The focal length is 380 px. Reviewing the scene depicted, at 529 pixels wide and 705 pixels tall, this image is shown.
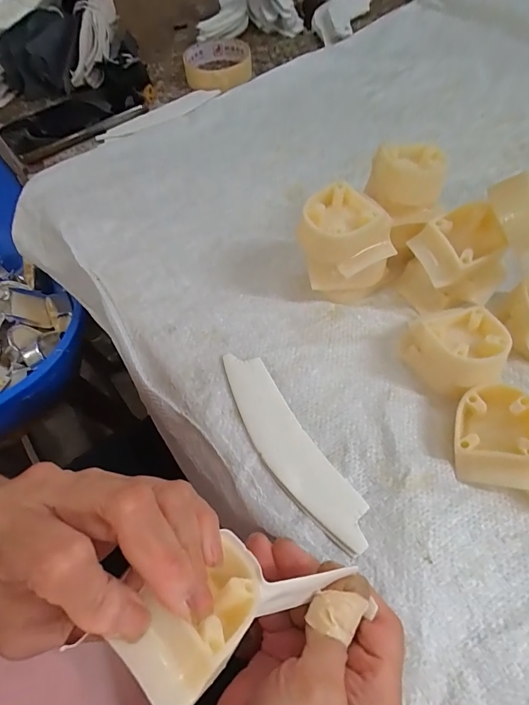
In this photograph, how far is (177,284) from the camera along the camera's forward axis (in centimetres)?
33.8

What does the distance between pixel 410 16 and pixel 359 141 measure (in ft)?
0.925

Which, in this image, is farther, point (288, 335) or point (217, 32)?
point (217, 32)

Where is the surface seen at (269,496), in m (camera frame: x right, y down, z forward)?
(0.003, 0.095, 0.246)

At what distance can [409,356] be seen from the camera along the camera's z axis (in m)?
0.279

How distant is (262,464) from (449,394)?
0.444 ft

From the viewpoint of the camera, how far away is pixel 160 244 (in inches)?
14.33

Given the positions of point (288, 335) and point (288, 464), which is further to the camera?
point (288, 335)

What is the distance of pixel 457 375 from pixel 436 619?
0.471 feet

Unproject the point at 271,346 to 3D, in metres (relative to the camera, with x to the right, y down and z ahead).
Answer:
(0.005, -0.004, 0.301)

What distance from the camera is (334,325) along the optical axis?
12.26 inches

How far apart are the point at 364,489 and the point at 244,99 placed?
0.467 m

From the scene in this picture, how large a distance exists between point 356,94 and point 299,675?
1.806ft

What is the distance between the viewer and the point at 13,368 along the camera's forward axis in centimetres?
48.2

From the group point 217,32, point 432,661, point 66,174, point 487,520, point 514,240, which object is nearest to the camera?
point 432,661

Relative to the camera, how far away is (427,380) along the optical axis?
27.0 centimetres

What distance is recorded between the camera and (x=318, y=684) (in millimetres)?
147

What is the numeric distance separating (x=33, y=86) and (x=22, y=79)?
14 millimetres

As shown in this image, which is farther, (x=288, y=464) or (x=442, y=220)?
(x=442, y=220)

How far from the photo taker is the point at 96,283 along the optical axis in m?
0.343

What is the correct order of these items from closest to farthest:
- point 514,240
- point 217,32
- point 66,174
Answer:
1. point 514,240
2. point 66,174
3. point 217,32

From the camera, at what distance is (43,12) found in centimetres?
47.5

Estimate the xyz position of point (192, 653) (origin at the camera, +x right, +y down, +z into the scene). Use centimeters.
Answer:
(-2.4, 10.1, 12.3)
